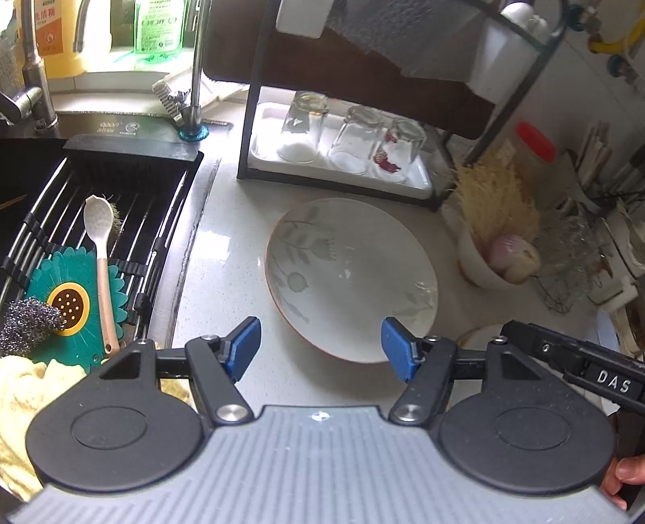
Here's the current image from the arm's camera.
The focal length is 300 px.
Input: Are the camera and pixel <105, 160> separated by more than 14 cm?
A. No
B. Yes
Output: B
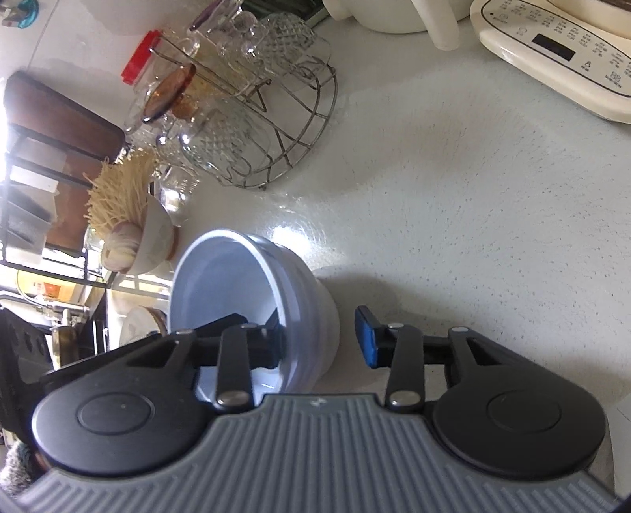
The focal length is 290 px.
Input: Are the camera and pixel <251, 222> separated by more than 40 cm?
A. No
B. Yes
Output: A
